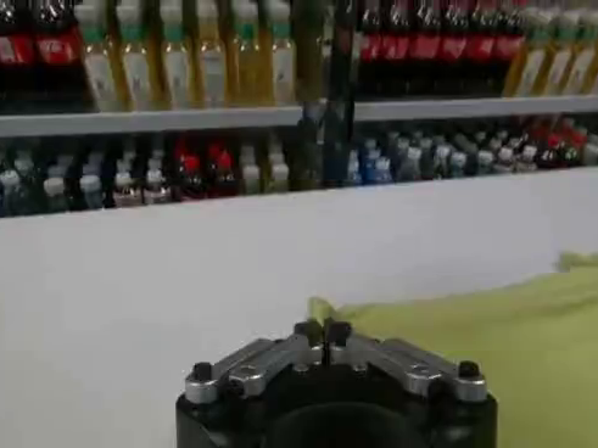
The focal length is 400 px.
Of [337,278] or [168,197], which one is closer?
[337,278]

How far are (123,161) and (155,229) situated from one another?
67.2 cm

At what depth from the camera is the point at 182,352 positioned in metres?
0.25

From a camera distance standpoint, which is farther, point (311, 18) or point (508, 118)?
point (508, 118)

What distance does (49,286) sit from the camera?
0.968ft

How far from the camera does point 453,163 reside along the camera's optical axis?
1075 mm

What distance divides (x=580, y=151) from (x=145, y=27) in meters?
1.18

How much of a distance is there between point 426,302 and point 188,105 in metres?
0.72

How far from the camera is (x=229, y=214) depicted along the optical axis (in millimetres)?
391

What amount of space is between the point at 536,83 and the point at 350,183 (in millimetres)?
547

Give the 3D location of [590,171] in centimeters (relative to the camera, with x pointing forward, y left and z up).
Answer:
(51.4, -37.4, 6.8)

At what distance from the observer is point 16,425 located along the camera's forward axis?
207mm

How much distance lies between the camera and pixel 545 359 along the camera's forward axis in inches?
10.18

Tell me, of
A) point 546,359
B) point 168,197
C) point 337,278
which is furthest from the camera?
point 168,197

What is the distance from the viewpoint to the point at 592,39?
3.244ft

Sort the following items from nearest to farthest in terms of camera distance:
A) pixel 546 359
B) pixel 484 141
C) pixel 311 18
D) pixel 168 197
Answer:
pixel 546 359, pixel 311 18, pixel 168 197, pixel 484 141

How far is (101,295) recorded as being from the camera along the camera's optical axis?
29.0 centimetres

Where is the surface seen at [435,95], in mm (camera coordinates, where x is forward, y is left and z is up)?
(980, -331, 313)

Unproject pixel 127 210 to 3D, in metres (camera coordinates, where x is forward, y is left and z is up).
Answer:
(0.388, 0.166, 0.014)

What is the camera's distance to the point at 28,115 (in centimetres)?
77.6

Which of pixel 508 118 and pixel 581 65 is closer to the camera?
pixel 581 65

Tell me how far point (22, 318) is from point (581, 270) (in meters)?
0.43

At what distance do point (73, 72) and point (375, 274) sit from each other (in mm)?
760
